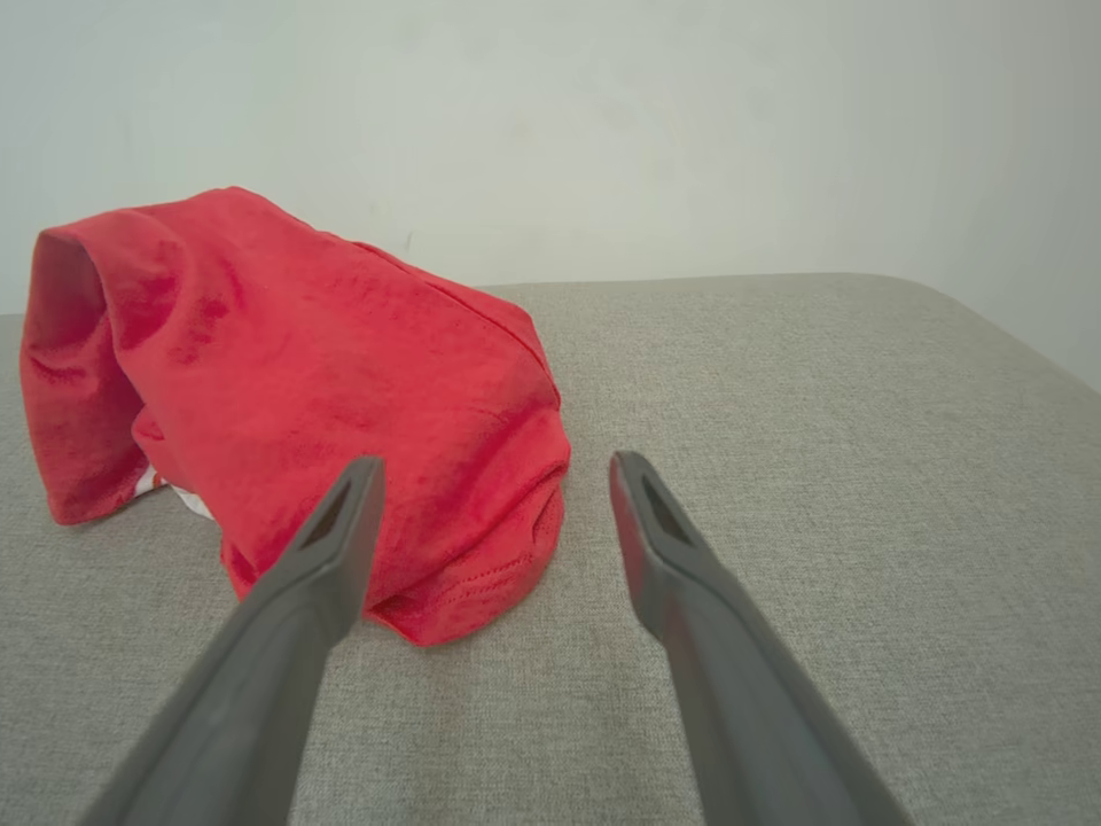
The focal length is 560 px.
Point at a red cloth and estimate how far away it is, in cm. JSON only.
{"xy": [248, 353], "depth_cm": 19.7}
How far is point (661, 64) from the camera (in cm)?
50.9
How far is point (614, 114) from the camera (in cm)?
53.3
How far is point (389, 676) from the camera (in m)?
0.184
